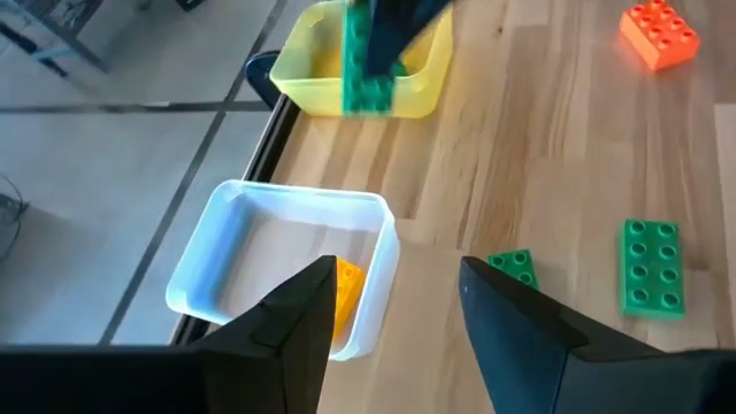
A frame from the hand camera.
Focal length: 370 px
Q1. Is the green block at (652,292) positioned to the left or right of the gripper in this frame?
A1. right

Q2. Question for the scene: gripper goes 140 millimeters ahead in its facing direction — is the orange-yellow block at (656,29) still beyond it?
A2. yes

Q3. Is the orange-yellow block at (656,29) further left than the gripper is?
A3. no

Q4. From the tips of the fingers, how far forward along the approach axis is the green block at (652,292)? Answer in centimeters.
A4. 10.8 centimeters

